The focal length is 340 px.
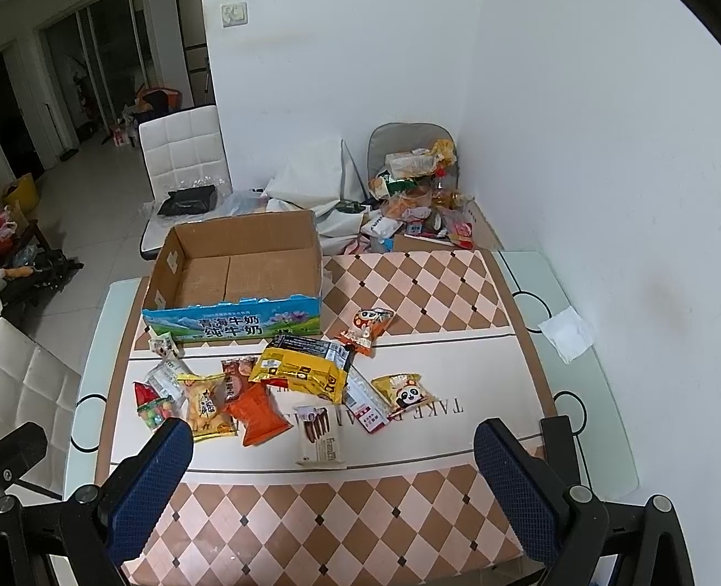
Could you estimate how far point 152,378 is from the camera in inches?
22.89

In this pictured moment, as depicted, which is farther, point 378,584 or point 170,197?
point 170,197

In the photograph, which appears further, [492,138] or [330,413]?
[492,138]

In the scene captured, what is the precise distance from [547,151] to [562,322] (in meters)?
0.474

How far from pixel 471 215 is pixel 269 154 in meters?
0.854

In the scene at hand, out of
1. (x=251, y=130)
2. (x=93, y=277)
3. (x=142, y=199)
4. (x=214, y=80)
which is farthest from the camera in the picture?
(x=142, y=199)

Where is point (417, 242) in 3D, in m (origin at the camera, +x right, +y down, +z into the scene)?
(0.217, -0.194, 1.271)

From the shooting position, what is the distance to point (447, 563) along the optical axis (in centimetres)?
41.0

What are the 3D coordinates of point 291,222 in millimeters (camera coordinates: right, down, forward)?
(-152, -159, 743)

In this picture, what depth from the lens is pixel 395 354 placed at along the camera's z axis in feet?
2.182

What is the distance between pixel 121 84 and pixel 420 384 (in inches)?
190.50

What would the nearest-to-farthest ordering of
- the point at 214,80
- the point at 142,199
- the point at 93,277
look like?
the point at 214,80
the point at 93,277
the point at 142,199

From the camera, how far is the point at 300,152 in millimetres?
1313

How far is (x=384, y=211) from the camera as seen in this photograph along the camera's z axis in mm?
1278

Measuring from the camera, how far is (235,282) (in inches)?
29.27

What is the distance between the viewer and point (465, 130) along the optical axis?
1.253 m

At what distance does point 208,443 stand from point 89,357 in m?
0.385

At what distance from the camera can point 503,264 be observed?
868mm

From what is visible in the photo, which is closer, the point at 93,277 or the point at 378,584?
the point at 378,584

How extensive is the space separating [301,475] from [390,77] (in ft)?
4.338

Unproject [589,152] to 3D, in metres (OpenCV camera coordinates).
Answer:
(0.565, -0.356, 0.641)

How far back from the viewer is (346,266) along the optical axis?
0.809m

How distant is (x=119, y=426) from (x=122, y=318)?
278mm
